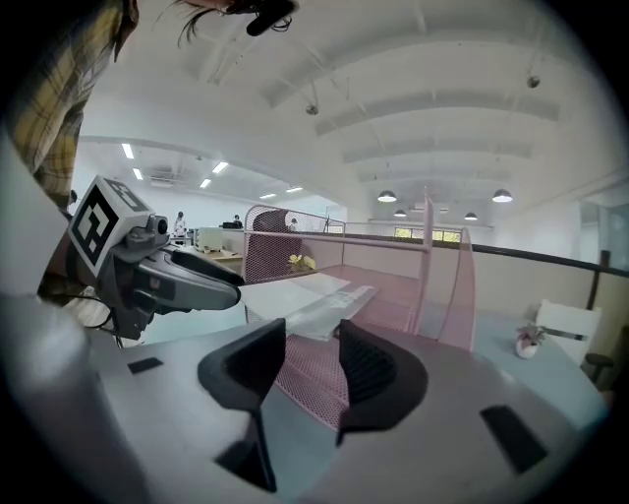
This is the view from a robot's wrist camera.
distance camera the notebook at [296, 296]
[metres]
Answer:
0.16 metres.
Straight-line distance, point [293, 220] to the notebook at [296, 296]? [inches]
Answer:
7 inches.
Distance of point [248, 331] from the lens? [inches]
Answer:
3 inches.
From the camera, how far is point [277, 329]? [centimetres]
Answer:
8 centimetres.
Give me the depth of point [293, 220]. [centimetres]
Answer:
29 centimetres.
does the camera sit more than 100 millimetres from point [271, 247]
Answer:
Yes.
